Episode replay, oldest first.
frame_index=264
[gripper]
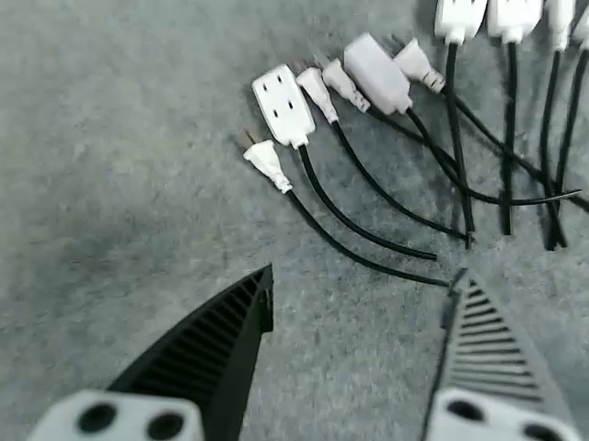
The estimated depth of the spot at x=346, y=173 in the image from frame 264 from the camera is 0.29 m.
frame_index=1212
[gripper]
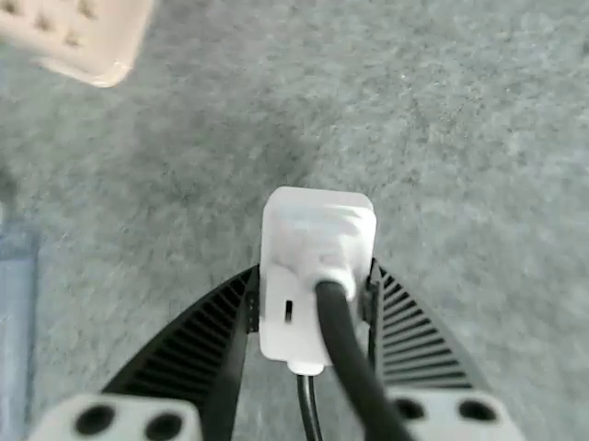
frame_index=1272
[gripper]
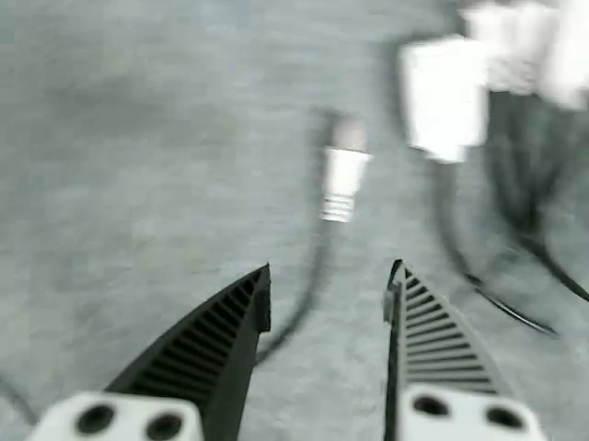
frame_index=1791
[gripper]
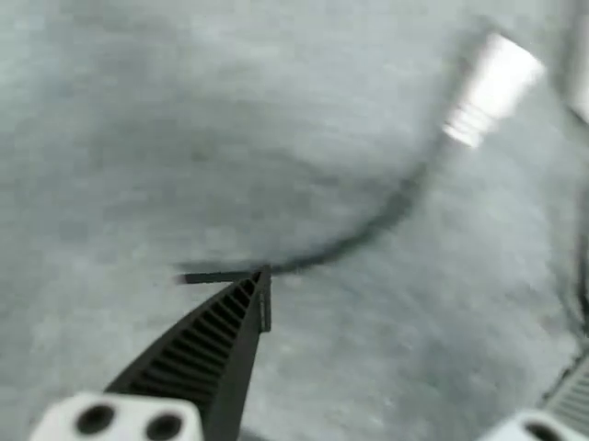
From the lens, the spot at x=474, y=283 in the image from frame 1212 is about 0.16 m away.
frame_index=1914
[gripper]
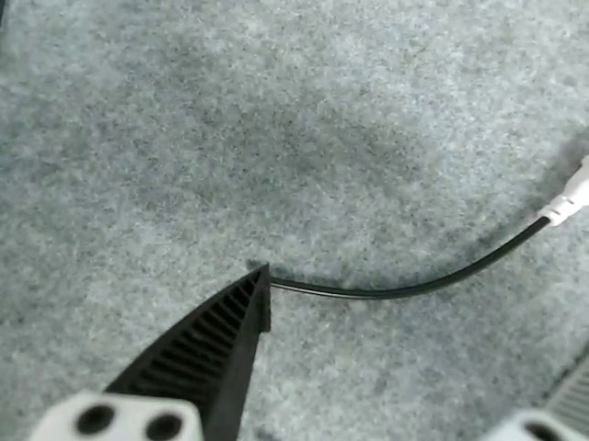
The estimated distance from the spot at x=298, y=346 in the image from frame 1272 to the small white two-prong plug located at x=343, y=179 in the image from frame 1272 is 0.10 m.
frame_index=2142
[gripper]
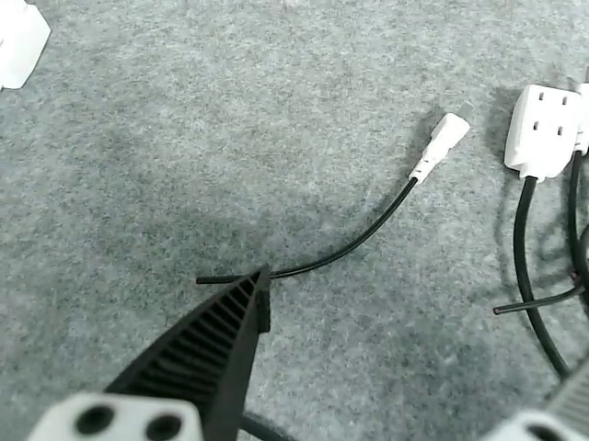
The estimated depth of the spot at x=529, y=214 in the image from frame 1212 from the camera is 0.15 m.
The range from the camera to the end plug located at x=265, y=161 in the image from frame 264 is 0.29 m.
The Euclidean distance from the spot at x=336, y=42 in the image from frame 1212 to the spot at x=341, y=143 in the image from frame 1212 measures 0.05 m.
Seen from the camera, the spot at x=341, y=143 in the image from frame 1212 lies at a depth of 0.18 m.
